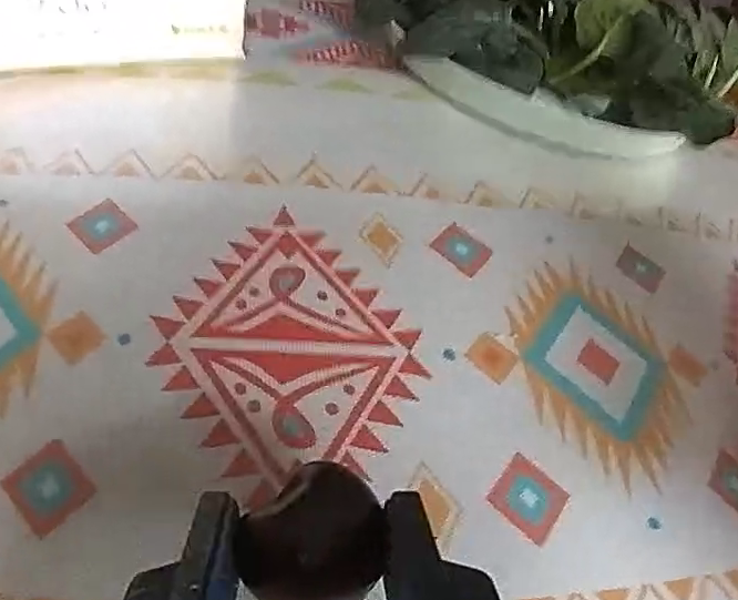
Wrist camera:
Query: Looking at this photo, what's the depth of the surface at [89, 219] in m?
Result: 0.194m
Query: quick q: the surface at [84, 490] farther from cam than the surface at [338, 159]? Yes or no?
Result: no
Query: distance the surface at [89, 219] and the surface at [21, 337]
In m, please.
Result: 0.049m
